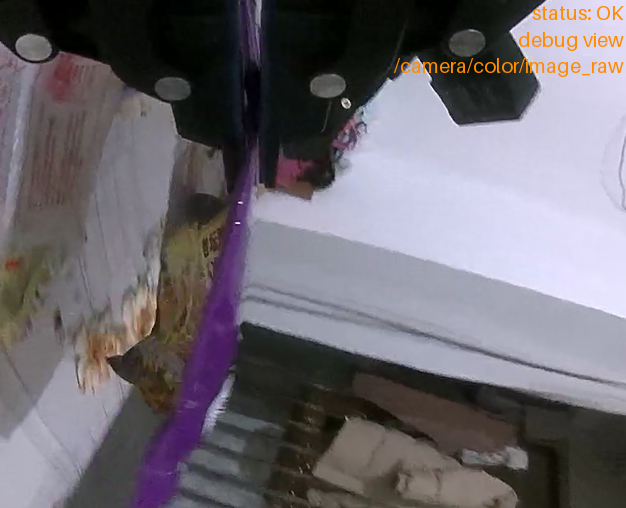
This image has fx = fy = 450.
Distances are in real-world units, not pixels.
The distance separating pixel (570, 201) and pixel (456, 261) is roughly 0.78 m.
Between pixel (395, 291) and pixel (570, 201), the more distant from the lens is pixel (570, 201).
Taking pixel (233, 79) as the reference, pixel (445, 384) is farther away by 1.93 m.
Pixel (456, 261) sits 1.39 m from the camera.
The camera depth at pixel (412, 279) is 1.43 m.
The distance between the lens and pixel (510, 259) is 1.42 m.
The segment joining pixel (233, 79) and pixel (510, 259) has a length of 1.51 m.
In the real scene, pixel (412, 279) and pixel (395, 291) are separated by 0.07 m, point to point.
